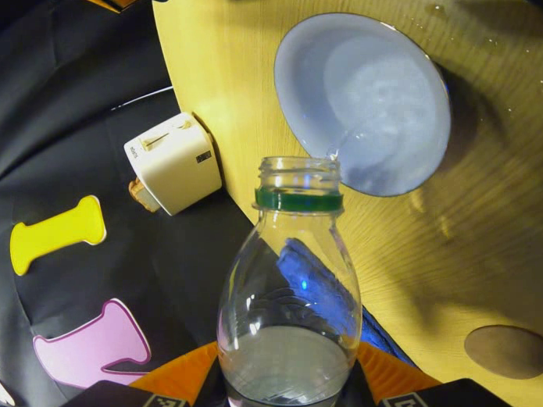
**Question:** Point (405, 392) is how far from the camera?
**Answer:** 5.5 cm from the camera.

**Question:** Point (318, 277) is how far from the camera?
**Answer:** 8.2 cm from the camera.

**Question:** Point (146, 340) is how far from the camera?
**Answer:** 35.0 cm from the camera.

**Question:** Point (354, 330) is how far from the camera?
**Answer:** 8.3 cm from the camera.

